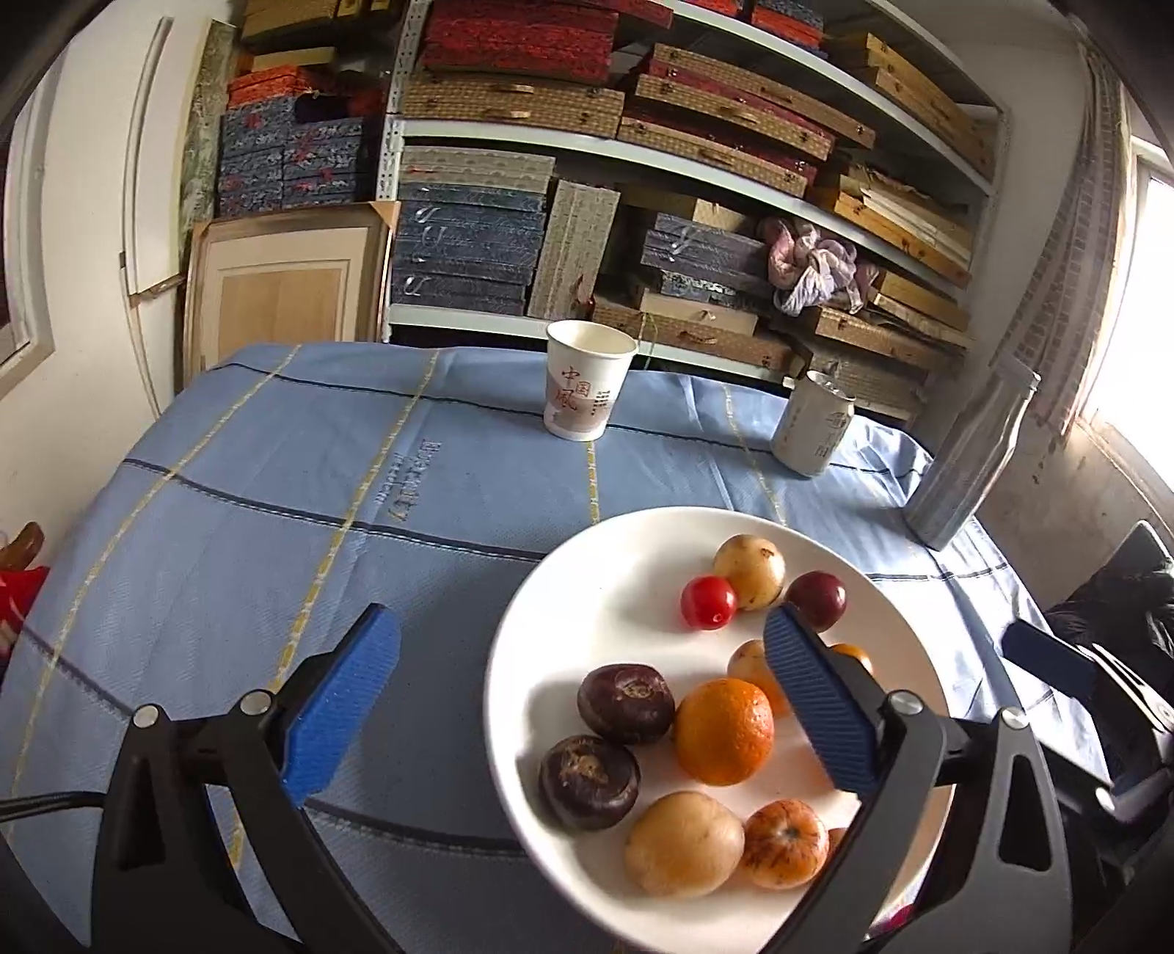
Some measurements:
Q1. the depth at the silver bottle at pixel (960,478)? A rough figure will do. Tell me briefly.
A1. About 32 cm.

Q2. Test: the paper cup at pixel (588,356) width greater than 10 cm? True or false?
A2. false

Q3. Estimate how far from the lens the red tomato at pixel (706,597) is. A rough figure will do. Answer in a sentence.
A3. It's about 22 cm away.

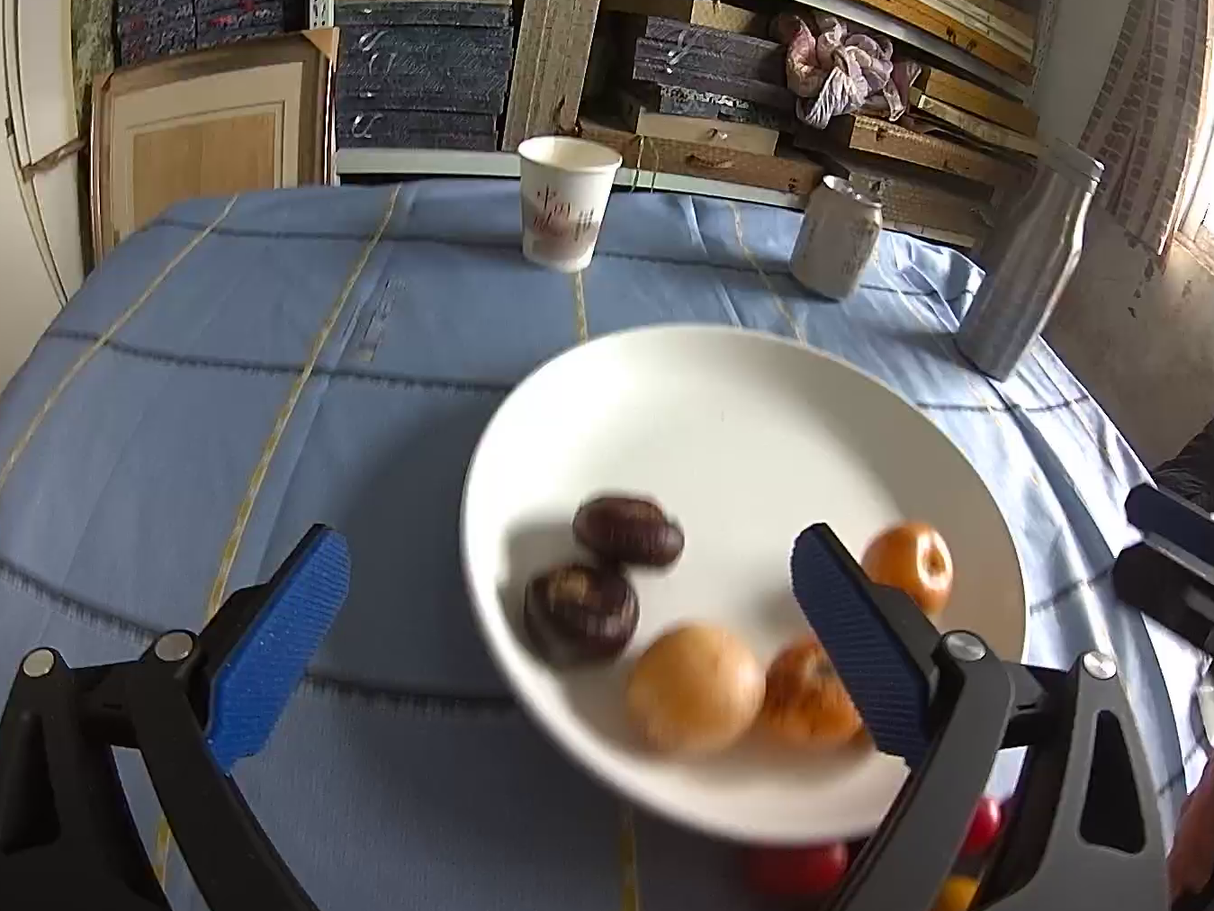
Q4. the depth at the white plate? A rough figure will do. Tell me briefly.
A4. About 28 cm.

Q5. Estimate how far from the lens the round orange at pixel (909,558) is. A rough figure will do. Answer in a sentence.
A5. It's about 18 cm away.

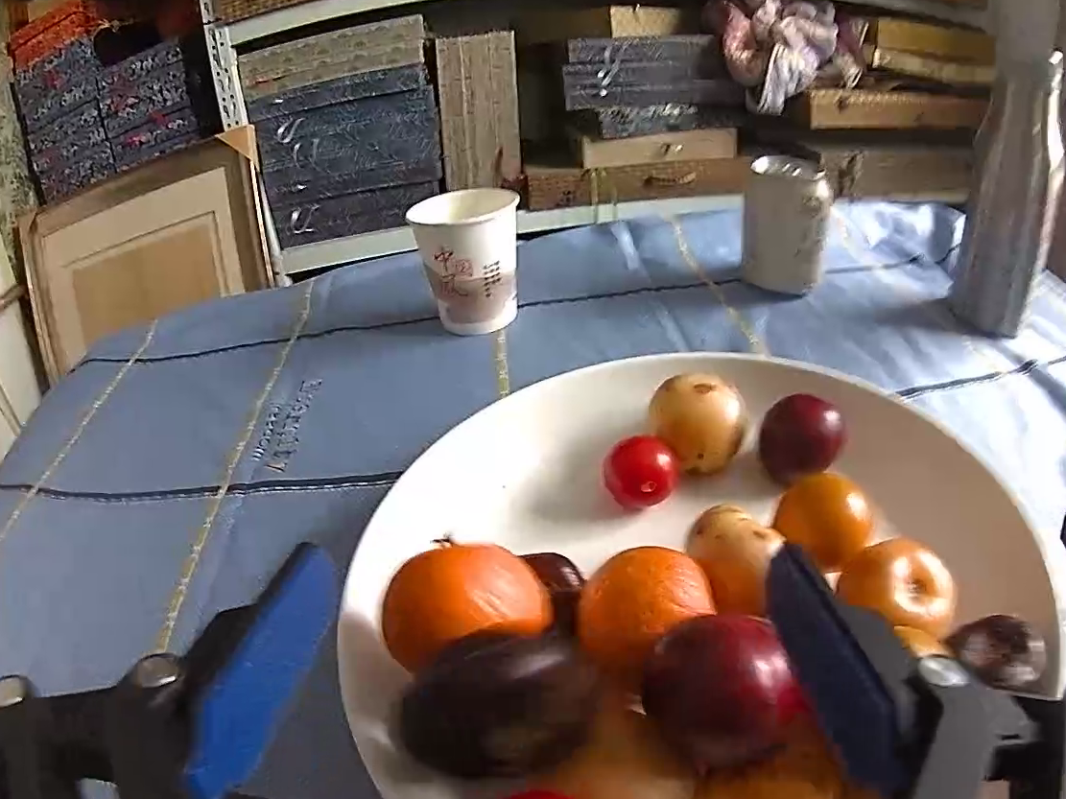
Q6. the depth at the round tan fruit at pixel (729,542)? A rough figure will do. Tell me briefly.
A6. About 18 cm.

Q7. Estimate how far from the lens the paper cup is. A rough figure will do. Answer in a sentence.
A7. It's about 34 cm away.

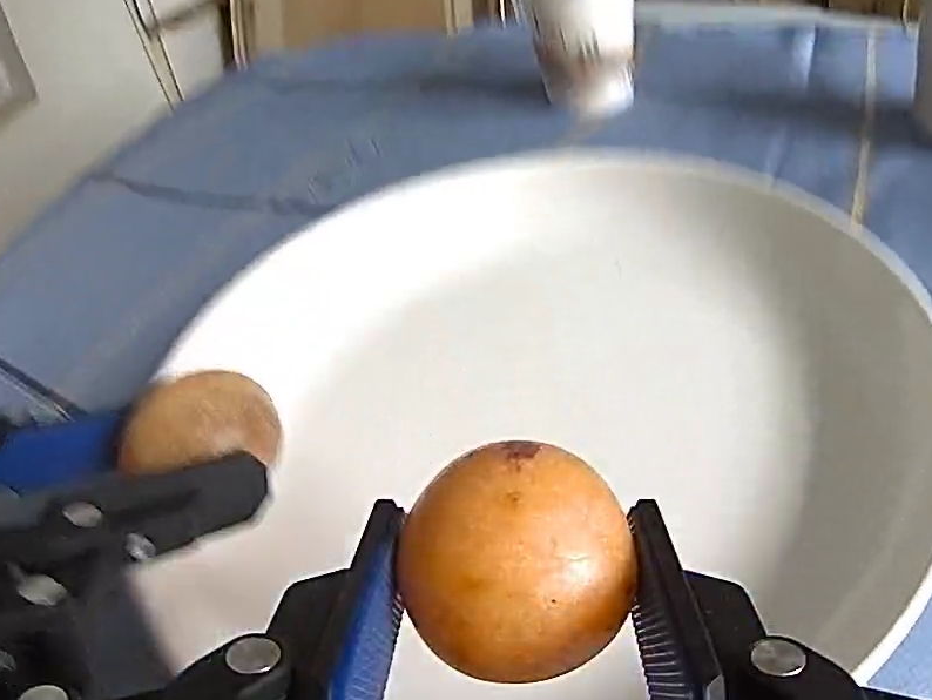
Q8. the depth at the round tan fruit at pixel (517,567)? A rough figure will do. Tell me briefly.
A8. About 10 cm.

